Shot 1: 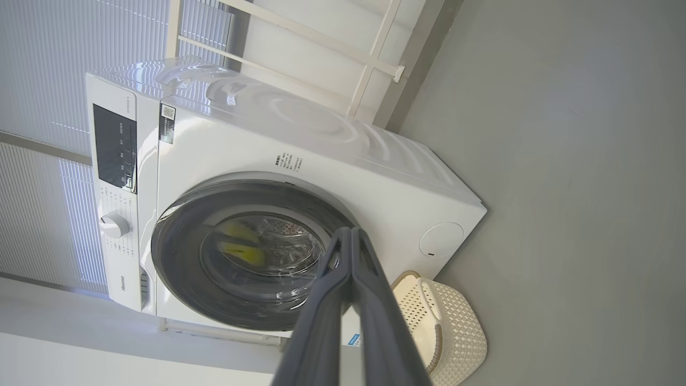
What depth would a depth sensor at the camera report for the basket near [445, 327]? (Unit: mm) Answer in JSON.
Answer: {"answer_mm": 442}
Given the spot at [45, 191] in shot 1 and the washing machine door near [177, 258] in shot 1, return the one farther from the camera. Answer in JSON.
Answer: {"answer": "spot at [45, 191] in shot 1"}
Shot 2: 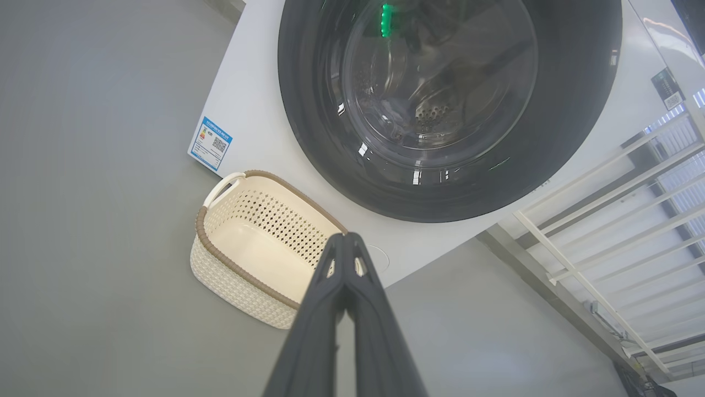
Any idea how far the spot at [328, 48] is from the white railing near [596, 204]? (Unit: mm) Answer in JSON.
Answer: {"answer_mm": 1438}
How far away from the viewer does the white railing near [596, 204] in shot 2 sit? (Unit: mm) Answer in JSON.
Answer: {"answer_mm": 1206}
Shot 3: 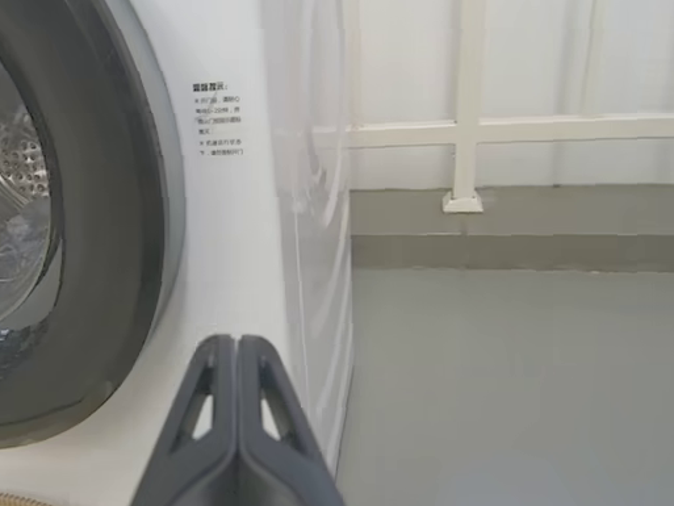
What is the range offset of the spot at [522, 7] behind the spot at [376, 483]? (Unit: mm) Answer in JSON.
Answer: {"answer_mm": 345}
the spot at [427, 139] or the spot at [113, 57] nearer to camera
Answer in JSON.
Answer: {"answer": "spot at [113, 57]"}
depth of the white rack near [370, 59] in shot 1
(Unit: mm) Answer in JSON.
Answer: {"answer_mm": 1004}
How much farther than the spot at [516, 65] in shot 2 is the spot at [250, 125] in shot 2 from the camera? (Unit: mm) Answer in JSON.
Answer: {"answer_mm": 114}
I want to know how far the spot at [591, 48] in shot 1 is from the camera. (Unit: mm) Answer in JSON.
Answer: {"answer_mm": 435}
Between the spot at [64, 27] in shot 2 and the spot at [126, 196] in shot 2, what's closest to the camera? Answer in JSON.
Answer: {"answer": "spot at [126, 196] in shot 2"}
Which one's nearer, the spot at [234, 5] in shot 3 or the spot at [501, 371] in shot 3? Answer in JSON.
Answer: {"answer": "spot at [234, 5] in shot 3"}
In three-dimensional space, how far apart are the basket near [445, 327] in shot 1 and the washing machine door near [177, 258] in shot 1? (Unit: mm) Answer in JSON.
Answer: {"answer_mm": 523}
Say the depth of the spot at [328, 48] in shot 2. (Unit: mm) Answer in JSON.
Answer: {"answer_mm": 386}
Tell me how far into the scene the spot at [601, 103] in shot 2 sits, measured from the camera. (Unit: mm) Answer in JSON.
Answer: {"answer_mm": 331}
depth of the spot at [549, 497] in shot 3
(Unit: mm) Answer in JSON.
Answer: {"answer_mm": 687}
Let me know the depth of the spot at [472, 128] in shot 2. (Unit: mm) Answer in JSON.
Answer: {"answer_mm": 439}
